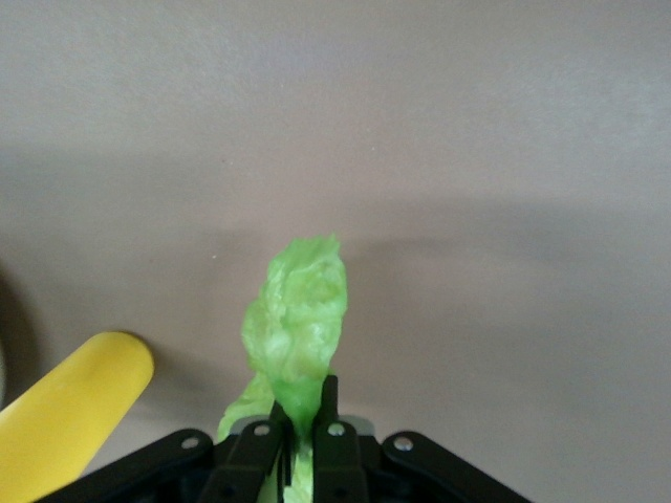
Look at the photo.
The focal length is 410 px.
<question>Which is at less depth: the point at column 347, row 487 or the point at column 303, row 443? Tell me briefly.</question>
<answer>Looks like the point at column 347, row 487.</answer>
<question>Where along the depth axis is the point at column 642, row 140, counting from the camera? Tell me briefly.</question>
<answer>22.6 centimeters.</answer>
<question>Estimate the distance between the camera and the point at column 223, row 306. Tell me briefly.</question>
<answer>I'd estimate 25.0 centimeters.</answer>
<question>What's the range from the camera to the point at column 212, row 197? Tell me briefly.</question>
<answer>About 23.3 centimeters from the camera.</answer>
<question>What is the depth value of the point at column 640, row 213? Tell me briefly.</question>
<answer>The point at column 640, row 213 sits about 23.7 centimeters away.</answer>
<question>Distance of the point at column 459, row 361 from the lens? Tell me briefly.</question>
<answer>I'd estimate 26.2 centimeters.</answer>
